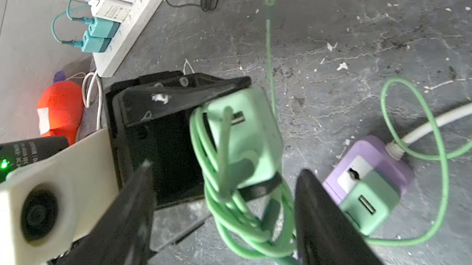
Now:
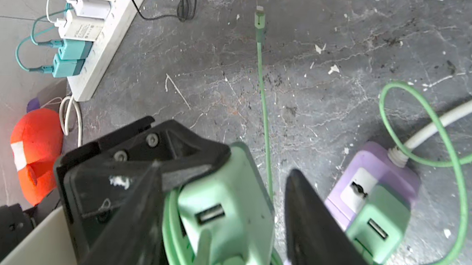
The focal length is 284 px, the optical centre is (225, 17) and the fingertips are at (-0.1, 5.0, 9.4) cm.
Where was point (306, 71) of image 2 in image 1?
[316, 66]
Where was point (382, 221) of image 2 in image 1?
[371, 198]
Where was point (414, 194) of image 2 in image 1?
[405, 183]
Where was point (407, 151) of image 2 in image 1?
[403, 145]
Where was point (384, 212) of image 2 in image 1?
[374, 191]
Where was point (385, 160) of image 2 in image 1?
[382, 151]
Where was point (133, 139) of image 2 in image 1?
[168, 79]
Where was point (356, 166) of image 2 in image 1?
[354, 153]
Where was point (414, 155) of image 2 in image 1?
[409, 149]
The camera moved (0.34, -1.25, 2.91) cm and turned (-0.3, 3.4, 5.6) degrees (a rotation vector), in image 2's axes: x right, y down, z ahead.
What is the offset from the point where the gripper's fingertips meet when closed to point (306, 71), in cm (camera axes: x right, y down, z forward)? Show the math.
Same point in image 1: (316, 66)
Lens distortion: small
Corrected for the turn = (316, 66) rotated by (0.3, -3.4, -5.6) degrees = (302, 56)
Parallax in y = 56 - 71 = -15 px
Pixels from centre = 56 - 17 = 39 px
Depth = (focal length * move down - pixels from centre * move ahead) / parallax = (284 * (-1.25) - 39 * 2.91) / (-15) = (-355 - 113.49) / (-15) = -468.49 / (-15) = 31.2 cm
Right of the camera ~ 8.9 cm
Down from the camera ~ 5.6 cm
From the fingertips = (right, down, depth) - fingertips = (8.9, 5.6, 31.2) - (-0.1, 5.0, 9.4) = (9.0, 0.6, 21.8) cm
Would closing now pinch that exact spot? no
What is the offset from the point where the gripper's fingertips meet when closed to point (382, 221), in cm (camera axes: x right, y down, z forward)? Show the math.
Same point in image 1: (371, 198)
Lens distortion: small
Corrected for the turn = (371, 198) rotated by (0.3, -3.4, -5.6) degrees = (366, 177)
Parallax in y = 177 - 221 = -44 px
Pixels from centre = 177 - 17 = 160 px
Depth = (focal length * move down - pixels from centre * move ahead) / parallax = (284 * (-1.25) - 160 * 2.91) / (-44) = (-355 - 465.6) / (-44) = -820.6 / (-44) = 18.7 cm
Right of the camera ~ 10.4 cm
Down from the camera ~ 12.6 cm
From the fingertips = (right, down, depth) - fingertips = (10.4, 12.6, 18.7) - (-0.1, 5.0, 9.4) = (10.5, 7.6, 9.3) cm
Would closing now pinch that exact spot? no
